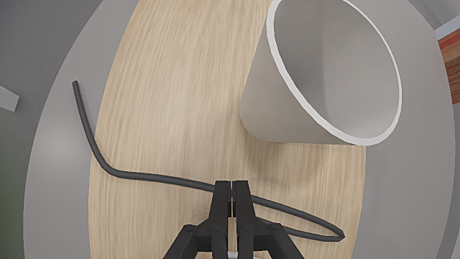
1. Robot: what's my move to the cup near (324, 73) in my own frame, on all axes in centimeters?
Go 7.4cm to the right, 8.4cm up and 3.0cm forward.
2. In the image from the wrist camera, what shift lines the gripper up on pixel (258, 8) in centimeters?
Needs 3.4cm to the right and 15.7cm up to point at pixel (258, 8).
3. How far apart are the fingertips and pixel (244, 145) in centimeters?
About 4.8cm straight-line.
4. What about pixel (235, 19), within 30cm of the jaw tips? Reply YES or NO.
YES
5. What distance along the pointing axis separates the jaws from pixel (258, 8) in centimeters?
Looks like 13.1cm.
